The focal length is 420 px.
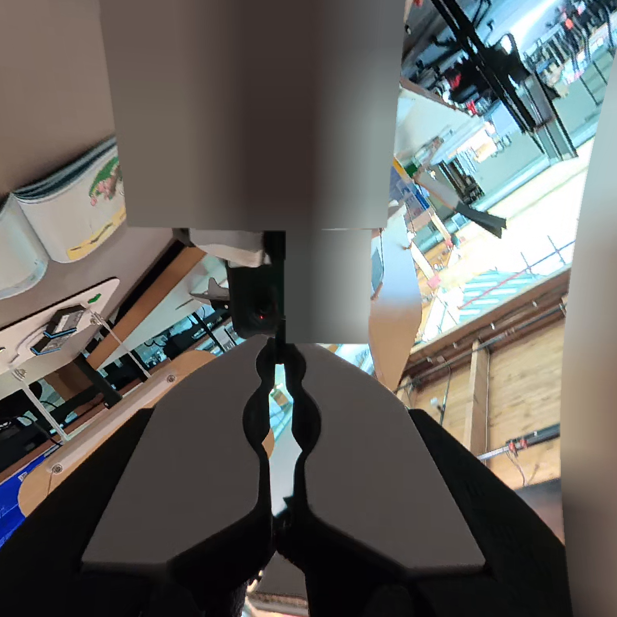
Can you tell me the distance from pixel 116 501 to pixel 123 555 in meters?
0.011

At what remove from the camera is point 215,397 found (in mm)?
95

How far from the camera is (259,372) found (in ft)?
0.348

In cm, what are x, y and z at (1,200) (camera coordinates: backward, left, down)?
(-30.3, 22.2, -7.2)

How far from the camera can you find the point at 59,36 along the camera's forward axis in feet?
0.781

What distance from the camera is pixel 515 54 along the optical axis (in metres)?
3.697

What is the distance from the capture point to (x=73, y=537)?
61 millimetres

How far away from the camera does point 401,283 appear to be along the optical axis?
716 millimetres

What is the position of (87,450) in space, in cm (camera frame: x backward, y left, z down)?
(-53.2, 30.4, 19.9)

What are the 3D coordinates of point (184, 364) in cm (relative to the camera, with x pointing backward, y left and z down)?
(-61.1, 18.8, 9.2)

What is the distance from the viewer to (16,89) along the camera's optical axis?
0.242 m

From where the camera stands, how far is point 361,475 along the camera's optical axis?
76 mm

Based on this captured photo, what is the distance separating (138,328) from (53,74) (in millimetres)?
598

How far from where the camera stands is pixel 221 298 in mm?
861
